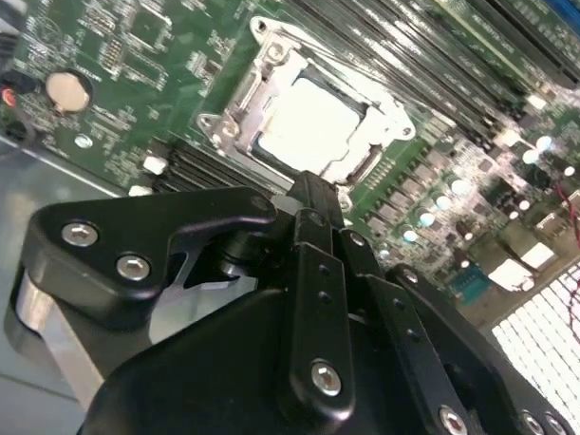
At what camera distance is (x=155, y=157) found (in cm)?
19.6

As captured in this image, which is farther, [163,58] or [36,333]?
[163,58]

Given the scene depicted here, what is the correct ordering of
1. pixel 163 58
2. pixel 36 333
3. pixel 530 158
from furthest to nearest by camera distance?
pixel 530 158
pixel 163 58
pixel 36 333

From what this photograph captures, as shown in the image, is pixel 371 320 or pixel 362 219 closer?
pixel 371 320

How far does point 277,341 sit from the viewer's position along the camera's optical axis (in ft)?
0.244

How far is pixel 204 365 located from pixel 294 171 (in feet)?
0.532

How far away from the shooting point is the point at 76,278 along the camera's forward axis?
6.5cm

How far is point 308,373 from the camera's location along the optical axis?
0.062 metres

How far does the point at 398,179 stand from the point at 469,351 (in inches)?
5.58

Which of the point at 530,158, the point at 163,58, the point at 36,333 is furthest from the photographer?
the point at 530,158

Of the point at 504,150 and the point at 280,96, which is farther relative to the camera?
the point at 504,150

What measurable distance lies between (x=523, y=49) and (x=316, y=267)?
0.570 ft

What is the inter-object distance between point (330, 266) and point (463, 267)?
0.182 m

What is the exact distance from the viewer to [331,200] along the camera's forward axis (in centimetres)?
15.0

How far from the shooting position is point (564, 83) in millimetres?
190

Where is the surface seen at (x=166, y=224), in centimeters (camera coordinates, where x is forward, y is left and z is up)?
(8.5, 2.8, -0.2)

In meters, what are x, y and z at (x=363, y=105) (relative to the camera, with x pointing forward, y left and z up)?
(0.197, -0.039, 0.059)

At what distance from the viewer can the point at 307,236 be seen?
0.362ft

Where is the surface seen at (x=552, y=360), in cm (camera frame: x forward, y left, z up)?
(19.9, -14.0, -7.6)

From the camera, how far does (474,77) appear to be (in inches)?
7.49

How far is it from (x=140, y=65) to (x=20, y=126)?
7.6cm

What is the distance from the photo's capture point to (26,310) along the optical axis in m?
0.073

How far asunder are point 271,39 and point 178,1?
47 mm
